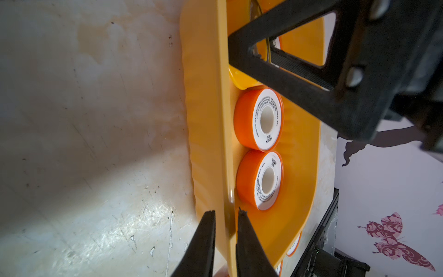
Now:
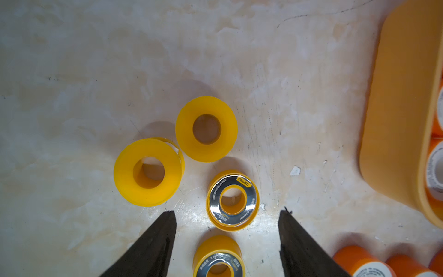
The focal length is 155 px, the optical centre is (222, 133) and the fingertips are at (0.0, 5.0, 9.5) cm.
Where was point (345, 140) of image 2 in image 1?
[173, 203]
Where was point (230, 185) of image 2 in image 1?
out of view
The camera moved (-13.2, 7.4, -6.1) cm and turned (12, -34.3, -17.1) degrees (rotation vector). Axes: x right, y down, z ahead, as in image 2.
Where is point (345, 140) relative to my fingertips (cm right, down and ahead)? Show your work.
Match in image 1: (173, 203)
Lens distortion: small
Corrected for the turn = (173, 203) rotated by (-12, 34.3, 17.1) degrees = (242, 237)
Disparity in x = 242 - 345 = -103 px
Pixels from centre = 242 - 222 = 20 px
Depth = (focal length * move right - pixels from centre * move ahead) / disparity = (155 * (-13.2) - 20 * (-6.1)) / (-103) = (-2046 - (-122)) / (-103) = -1924 / (-103) = 18.7 cm
Right of the camera = (x - centre x) * depth / focal length = (345 - 222) * 18.7 / 155 = 14.8 cm
Down from the camera = (y - centre y) * depth / focal length = (140 - 133) * 18.7 / 155 = 0.8 cm
From the fingertips = (right, down, depth) - fingertips = (14.8, 0.8, 18.7) - (0.0, 5.0, 9.5) = (14.8, -4.2, 9.2) cm
If I closed now, would that point be between the fingertips? no
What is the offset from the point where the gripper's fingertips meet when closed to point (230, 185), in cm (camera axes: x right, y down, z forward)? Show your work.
Match in image 1: out of view, so can't triangulate
Depth: about 15.5 cm
Right of the camera: about 0.8 cm
Down from the camera: about 4.9 cm
From the fingertips = (right, down, depth) - fingertips = (0.8, 4.9, 15.5) - (0.0, 5.0, 9.5) = (0.8, -0.1, 6.0) cm
If I closed now, would that point be between the fingertips? no
